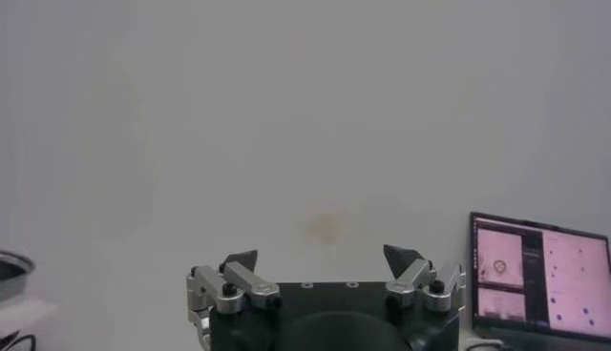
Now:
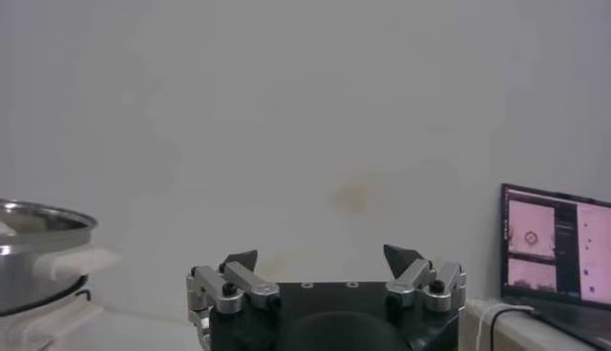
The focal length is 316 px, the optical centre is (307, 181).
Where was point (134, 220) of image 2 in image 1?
[91, 254]
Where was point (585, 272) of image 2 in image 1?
[552, 300]
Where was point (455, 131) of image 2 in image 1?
[424, 160]
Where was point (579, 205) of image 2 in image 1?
[544, 232]
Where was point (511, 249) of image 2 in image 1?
[481, 278]
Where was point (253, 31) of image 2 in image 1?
[222, 60]
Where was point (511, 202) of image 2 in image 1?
[479, 231]
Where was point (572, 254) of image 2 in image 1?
[539, 282]
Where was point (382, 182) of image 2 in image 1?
[352, 212]
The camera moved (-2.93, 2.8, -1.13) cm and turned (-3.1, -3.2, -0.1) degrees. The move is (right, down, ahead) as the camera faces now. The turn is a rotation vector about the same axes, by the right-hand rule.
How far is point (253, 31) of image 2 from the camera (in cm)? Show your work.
Match in image 1: (222, 60)
Lens distortion: small
With the camera's turn undone = (222, 60) rotated by (3.1, 3.2, 0.1) degrees = (239, 42)
Parallax in x = 239 - 253 = -14 px
Pixels from centre = 239 - 307 = -68 px
Depth = (focal length * move right - pixels from centre * move ahead) / parallax = (316 * (-2.93) - (-68) * (-1.13)) / (-14) = (-925.88 - 76.84) / (-14) = -1002.72 / (-14) = 71.6 cm
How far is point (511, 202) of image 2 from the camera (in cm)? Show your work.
Match in image 1: (479, 231)
Lens distortion: small
With the camera's turn undone = (479, 231) rotated by (3.1, 3.2, 0.1) degrees = (501, 215)
Parallax in y = 215 - 202 = 13 px
Pixels from centre = 215 - 181 = 34 px
Depth = (focal length * move down - pixels from centre * move ahead) / parallax = (316 * 2.8 - 34 * (-1.13)) / 13 = (884.8 - (-38.42)) / 13 = 923.22 / 13 = 71.0 cm
